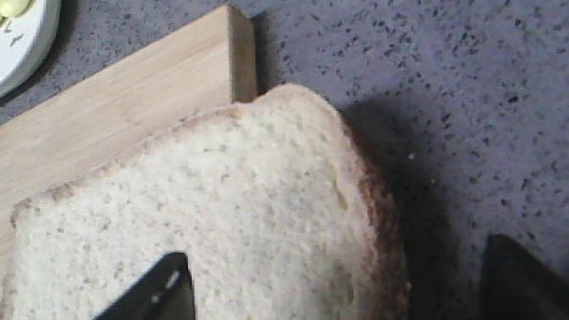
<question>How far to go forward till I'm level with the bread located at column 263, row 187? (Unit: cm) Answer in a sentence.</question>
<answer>The approach depth from the fingertips to the bread located at column 263, row 187 is about 5.3 centimetres.</answer>
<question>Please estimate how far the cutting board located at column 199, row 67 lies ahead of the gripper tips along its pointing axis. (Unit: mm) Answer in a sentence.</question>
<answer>The fingertips would draw level with the cutting board located at column 199, row 67 after a forward move of 128 millimetres.</answer>
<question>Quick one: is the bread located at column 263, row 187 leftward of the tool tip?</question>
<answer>yes</answer>
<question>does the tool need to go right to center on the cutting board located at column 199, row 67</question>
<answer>no</answer>
